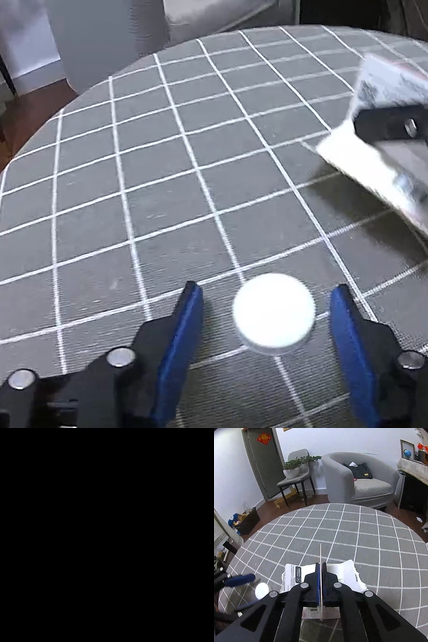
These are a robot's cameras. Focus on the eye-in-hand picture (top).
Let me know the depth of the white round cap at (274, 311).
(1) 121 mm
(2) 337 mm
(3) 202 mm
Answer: 1
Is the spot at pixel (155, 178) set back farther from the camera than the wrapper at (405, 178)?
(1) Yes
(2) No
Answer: 1
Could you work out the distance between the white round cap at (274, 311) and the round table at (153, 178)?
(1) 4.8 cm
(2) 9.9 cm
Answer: 2
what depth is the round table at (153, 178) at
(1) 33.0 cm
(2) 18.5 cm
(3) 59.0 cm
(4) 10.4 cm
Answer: 2
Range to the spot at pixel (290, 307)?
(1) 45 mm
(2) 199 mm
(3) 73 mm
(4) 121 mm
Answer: 4
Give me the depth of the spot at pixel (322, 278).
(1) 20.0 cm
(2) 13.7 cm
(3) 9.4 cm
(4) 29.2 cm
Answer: 2
